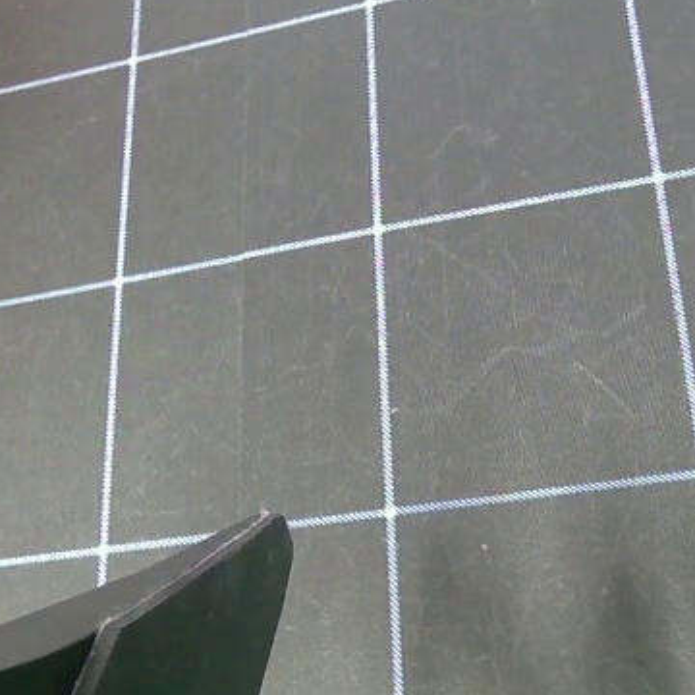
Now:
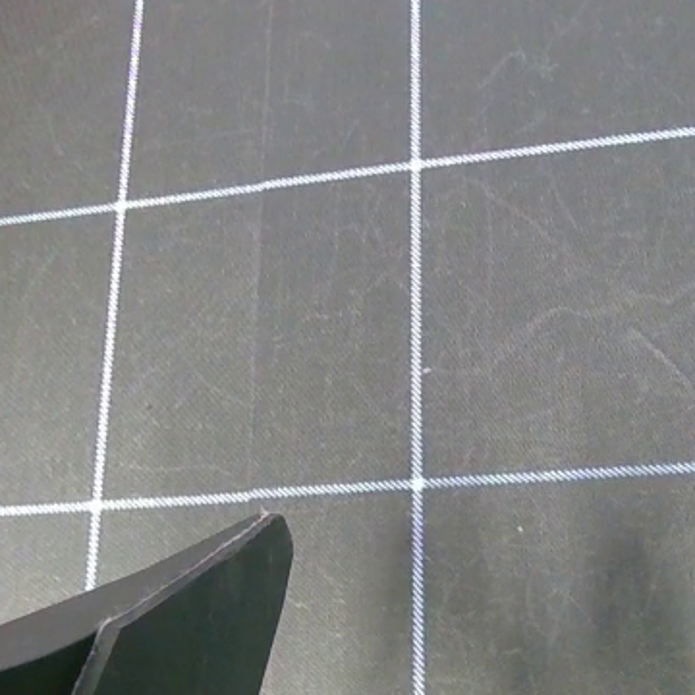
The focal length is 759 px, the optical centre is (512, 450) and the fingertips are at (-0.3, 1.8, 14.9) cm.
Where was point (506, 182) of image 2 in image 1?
[458, 240]
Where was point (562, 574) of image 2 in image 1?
[523, 585]
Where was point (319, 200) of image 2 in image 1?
[294, 265]
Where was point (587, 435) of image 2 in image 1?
[539, 459]
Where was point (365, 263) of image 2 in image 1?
[337, 319]
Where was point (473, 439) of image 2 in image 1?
[438, 469]
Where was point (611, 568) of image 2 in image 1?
[566, 577]
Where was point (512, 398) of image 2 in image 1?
[471, 431]
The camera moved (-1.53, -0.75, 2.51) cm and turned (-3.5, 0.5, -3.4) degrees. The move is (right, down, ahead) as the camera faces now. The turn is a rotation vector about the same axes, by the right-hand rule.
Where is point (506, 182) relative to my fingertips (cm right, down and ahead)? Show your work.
Same point in image 1: (458, 240)
Lens distortion: small
With the camera's turn undone = (458, 240) rotated by (3.5, -0.5, 3.4) degrees = (464, 186)
Shift in x = 464 - 506 = -42 px
Pixels from centre = 464 - 512 = -48 px
Depth = (focal length * move right - pixels from centre * move ahead) / shift = (759 * (-1.53) - (-48) * 2.51) / (-42) = (-1161.27 - (-120.48)) / (-42) = -1040.79 / (-42) = 24.8 cm
Right of the camera = (x - centre x) * depth / focal length = (506 - 512) * 24.8 / 759 = -0.2 cm
Down from the camera = (y - centre y) * depth / focal length = (182 - 450) * 24.8 / 759 = -8.8 cm
Offset = (right, down, depth) - fingertips = (-0.2, -8.8, 24.8) - (-0.3, 1.8, 14.9) = (0.1, -10.6, 9.9) cm
Would closing now pinch that exact spot? no
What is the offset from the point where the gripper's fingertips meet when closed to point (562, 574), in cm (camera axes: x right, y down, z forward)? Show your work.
Same point in image 1: (523, 585)
Lens distortion: small
With the camera's turn undone = (523, 585) rotated by (3.5, -0.5, 3.4) degrees = (510, 538)
Shift in x = 510 - 562 = -52 px
Pixels from centre = 510 - 512 = -2 px
Depth = (focal length * move right - pixels from centre * move ahead) / shift = (759 * (-1.53) - (-2) * 2.51) / (-52) = (-1161.27 - (-5.02)) / (-52) = -1156.25 / (-52) = 22.2 cm
Right of the camera = (x - centre x) * depth / focal length = (562 - 512) * 22.2 / 759 = 1.5 cm
Down from the camera = (y - centre y) * depth / focal length = (574 - 450) * 22.2 / 759 = 3.6 cm
Offset = (right, down, depth) - fingertips = (1.5, 3.6, 22.2) - (-0.3, 1.8, 14.9) = (1.8, 1.8, 7.3) cm
Would closing now pinch that exact spot? no
